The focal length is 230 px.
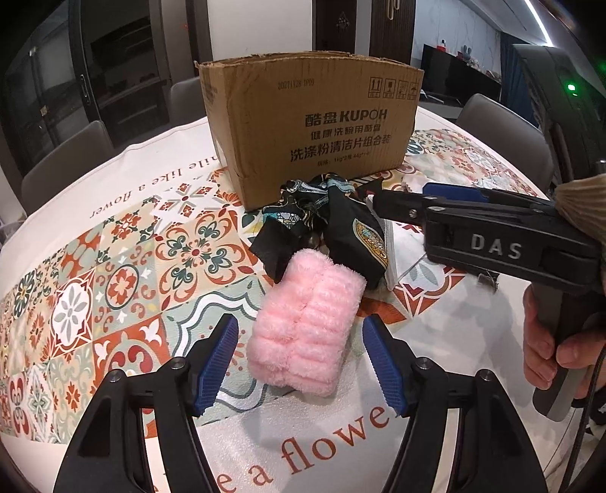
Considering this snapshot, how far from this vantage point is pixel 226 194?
0.861ft

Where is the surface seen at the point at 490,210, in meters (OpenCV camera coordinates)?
(0.080, -0.020, 0.073)

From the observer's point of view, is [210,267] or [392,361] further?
[210,267]

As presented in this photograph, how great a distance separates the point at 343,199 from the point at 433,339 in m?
0.131

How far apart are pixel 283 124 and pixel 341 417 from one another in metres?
0.229

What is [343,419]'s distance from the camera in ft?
0.411

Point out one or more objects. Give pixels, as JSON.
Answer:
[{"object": "ceiling light strip", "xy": [537, 19]}]

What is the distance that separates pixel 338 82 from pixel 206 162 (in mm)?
239

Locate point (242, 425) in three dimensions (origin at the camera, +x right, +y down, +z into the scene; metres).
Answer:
(-0.038, 0.111, 0.122)

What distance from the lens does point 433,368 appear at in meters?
0.068

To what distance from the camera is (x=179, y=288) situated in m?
0.185

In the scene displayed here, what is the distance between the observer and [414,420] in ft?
0.162

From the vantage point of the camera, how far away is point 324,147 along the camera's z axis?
0.703 ft

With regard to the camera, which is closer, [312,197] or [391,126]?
[312,197]

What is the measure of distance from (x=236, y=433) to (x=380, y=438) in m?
0.097

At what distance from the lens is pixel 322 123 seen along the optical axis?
7.55 inches

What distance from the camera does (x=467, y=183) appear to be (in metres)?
0.291

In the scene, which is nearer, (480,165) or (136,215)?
(136,215)
